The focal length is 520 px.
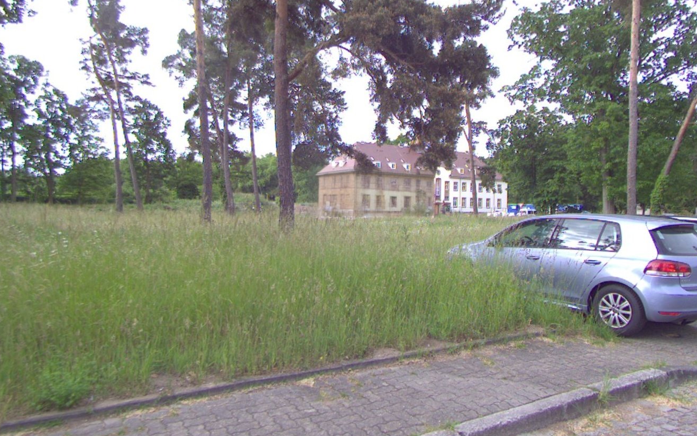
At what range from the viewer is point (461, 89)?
32.1 ft

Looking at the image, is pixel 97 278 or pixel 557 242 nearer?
pixel 97 278

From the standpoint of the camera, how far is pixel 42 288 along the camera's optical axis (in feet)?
14.6

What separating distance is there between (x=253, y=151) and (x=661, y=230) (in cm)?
4414

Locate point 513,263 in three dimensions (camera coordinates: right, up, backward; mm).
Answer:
(2205, -586, -7044)

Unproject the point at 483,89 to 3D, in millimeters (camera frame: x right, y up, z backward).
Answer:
(2405, 2198, -9328)

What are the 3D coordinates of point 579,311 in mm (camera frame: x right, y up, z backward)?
(3199, -1249, -7344)

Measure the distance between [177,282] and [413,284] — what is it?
2.61 m

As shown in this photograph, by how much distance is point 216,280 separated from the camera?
4946 millimetres

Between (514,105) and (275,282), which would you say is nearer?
(275,282)

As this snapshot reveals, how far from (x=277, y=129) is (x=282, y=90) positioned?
1090 millimetres

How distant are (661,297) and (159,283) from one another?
5.63 metres

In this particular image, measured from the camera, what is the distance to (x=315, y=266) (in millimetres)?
5423

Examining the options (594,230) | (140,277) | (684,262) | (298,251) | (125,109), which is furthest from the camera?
(125,109)

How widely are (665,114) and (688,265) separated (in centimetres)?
5490

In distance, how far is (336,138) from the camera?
1472 cm

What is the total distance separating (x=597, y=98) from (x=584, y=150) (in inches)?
213

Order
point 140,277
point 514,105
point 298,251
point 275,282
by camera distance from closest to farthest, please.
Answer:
point 140,277, point 275,282, point 298,251, point 514,105

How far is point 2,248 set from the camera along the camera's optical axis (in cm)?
413

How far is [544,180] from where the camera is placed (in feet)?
257

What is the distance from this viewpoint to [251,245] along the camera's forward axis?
557 centimetres

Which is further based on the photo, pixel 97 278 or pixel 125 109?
pixel 125 109

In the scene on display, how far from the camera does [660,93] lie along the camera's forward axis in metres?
50.7
